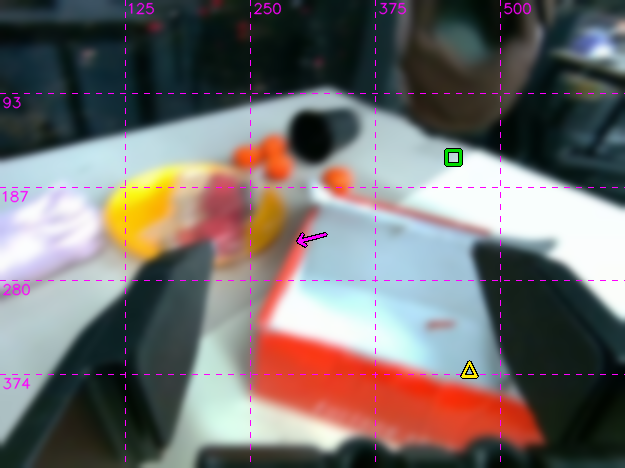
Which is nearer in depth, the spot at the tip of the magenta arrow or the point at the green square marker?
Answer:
The spot at the tip of the magenta arrow
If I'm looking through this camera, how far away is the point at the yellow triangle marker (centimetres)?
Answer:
Roughly 31.8 centimetres
